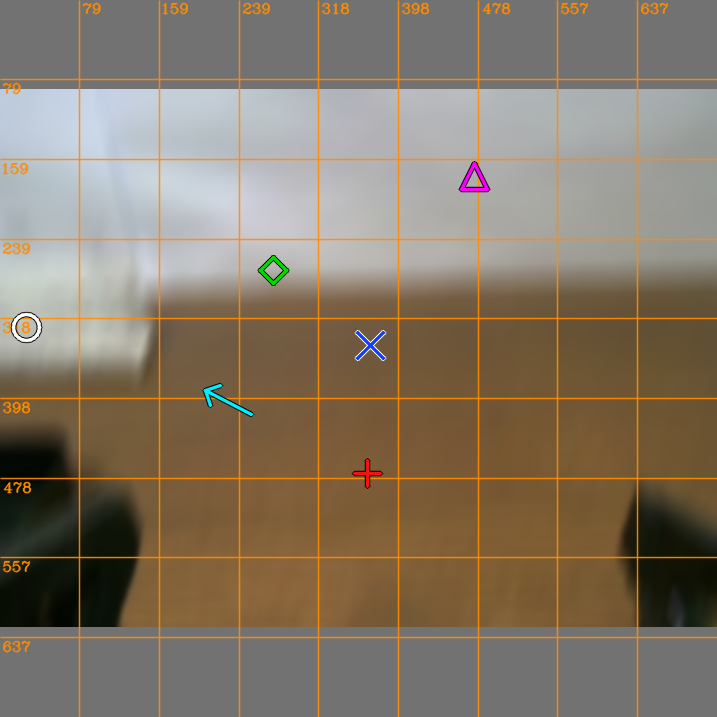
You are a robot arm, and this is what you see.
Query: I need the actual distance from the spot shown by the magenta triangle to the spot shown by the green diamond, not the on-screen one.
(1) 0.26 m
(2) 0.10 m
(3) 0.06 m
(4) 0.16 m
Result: (1) 0.26 m
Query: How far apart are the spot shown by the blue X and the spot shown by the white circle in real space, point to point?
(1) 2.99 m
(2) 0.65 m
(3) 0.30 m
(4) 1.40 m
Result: (3) 0.30 m
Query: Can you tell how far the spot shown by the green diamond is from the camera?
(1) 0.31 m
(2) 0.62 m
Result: (2) 0.62 m
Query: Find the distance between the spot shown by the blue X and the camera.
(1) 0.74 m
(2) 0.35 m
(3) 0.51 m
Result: (3) 0.51 m
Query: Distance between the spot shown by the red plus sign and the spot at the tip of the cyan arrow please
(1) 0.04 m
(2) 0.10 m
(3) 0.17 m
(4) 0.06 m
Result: (3) 0.17 m
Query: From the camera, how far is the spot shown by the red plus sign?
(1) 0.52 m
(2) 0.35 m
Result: (2) 0.35 m
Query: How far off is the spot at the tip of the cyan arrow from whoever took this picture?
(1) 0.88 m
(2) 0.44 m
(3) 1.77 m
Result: (2) 0.44 m
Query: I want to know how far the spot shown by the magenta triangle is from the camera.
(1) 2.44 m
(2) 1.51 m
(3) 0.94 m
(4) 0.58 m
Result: (4) 0.58 m
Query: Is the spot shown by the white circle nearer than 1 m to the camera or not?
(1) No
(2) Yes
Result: (2) Yes
